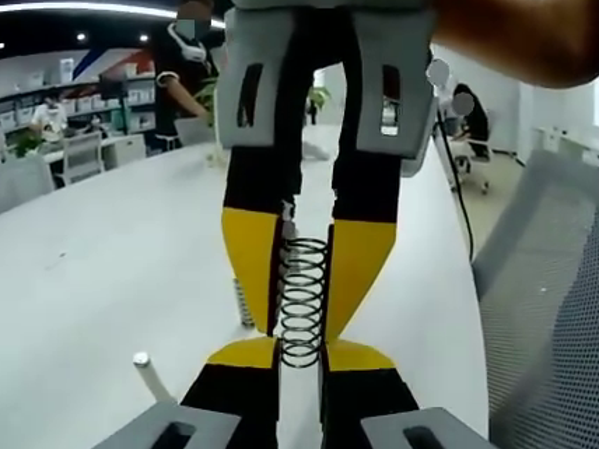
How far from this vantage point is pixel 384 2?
0.084 metres

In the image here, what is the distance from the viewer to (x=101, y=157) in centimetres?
263.6

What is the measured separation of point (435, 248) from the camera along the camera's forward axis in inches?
14.83

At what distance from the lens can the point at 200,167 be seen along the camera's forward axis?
933 mm

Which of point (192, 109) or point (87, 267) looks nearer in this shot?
point (87, 267)

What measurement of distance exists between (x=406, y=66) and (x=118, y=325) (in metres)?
0.328

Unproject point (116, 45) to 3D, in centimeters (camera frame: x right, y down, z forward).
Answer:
(-309.0, -288.0, 355.3)

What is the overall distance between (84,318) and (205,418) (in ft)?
1.001

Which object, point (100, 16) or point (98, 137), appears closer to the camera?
point (98, 137)

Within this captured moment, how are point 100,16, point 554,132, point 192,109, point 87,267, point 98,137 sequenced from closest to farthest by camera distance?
point 87,267 → point 192,109 → point 98,137 → point 554,132 → point 100,16

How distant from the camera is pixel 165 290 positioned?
320mm

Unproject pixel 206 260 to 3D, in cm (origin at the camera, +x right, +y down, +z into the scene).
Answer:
(-12.4, 5.0, 38.1)

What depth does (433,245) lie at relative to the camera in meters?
0.386

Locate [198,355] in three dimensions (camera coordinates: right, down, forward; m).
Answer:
(-0.088, 0.116, 0.230)

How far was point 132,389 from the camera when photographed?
0.187 metres

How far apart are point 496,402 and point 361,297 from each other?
0.235 meters

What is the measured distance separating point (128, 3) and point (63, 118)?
1904 millimetres

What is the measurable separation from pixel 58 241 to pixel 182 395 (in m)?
0.460

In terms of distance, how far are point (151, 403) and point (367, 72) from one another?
0.833ft

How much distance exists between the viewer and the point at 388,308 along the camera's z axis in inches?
10.99

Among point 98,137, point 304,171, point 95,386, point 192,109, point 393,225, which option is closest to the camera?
point 393,225

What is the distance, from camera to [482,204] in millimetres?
2606
